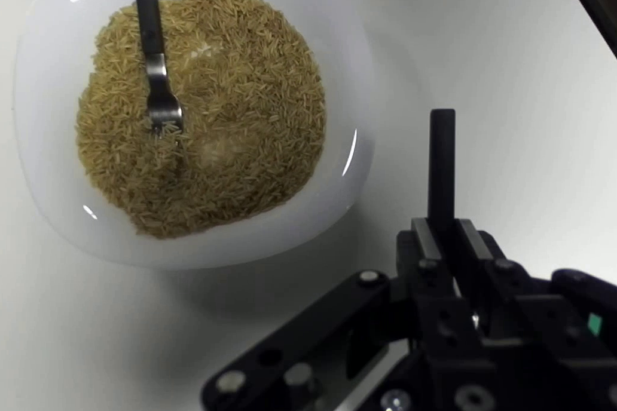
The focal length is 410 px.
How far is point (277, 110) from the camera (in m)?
0.276
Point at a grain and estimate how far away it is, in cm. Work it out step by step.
Pixel: (193, 180)
Opposite edges: (77, 143), (319, 74)
Size in pixels = sqrt((319 - 77)**2 + (143 - 74)**2) = 252 px
True size ~ 15.7 cm
Depth = focal length * true size / size in pixels = 410 * 15.7 / 252 = 25.5 cm
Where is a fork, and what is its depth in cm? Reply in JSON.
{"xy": [164, 107], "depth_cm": 26.8}
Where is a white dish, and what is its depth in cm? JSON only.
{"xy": [71, 12], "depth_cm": 26.0}
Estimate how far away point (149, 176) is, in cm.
25.3
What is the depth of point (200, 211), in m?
0.249
